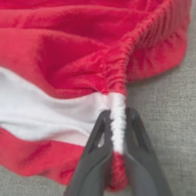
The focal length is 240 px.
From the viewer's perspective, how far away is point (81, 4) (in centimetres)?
10.8

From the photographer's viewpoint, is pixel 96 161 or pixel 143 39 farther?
pixel 143 39

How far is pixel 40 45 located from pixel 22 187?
70 mm

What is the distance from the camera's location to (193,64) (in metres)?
0.103

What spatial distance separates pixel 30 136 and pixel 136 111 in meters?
0.042

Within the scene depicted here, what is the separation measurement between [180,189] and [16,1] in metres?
0.103

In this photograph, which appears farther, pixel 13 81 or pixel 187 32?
pixel 187 32

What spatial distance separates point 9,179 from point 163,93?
0.086m

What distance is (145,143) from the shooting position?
77mm

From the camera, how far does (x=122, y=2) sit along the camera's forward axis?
0.112 meters

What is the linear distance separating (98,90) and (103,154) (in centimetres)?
3.2

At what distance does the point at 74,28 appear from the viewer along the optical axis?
10.0 centimetres

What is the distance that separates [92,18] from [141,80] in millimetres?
37

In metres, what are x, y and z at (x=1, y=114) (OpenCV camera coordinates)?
(-0.037, 0.006, 0.094)

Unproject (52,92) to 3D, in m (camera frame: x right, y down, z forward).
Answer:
(-0.017, -0.002, 0.092)

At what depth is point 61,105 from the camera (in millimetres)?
93

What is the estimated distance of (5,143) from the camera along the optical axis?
10.0 cm

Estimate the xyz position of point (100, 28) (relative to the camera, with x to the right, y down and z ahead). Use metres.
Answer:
(0.001, -0.030, 0.103)

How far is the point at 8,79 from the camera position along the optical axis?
3.52 inches

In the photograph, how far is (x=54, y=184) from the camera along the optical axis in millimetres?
111
